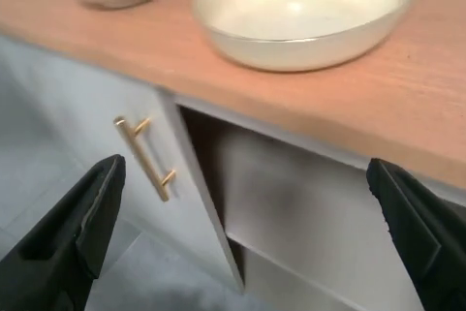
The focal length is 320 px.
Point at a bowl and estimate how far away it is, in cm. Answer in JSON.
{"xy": [328, 35], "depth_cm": 15.0}
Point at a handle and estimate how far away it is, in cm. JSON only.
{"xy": [128, 132], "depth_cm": 32.4}
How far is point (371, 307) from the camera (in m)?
0.43
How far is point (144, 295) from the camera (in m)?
0.91
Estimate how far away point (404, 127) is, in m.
0.14
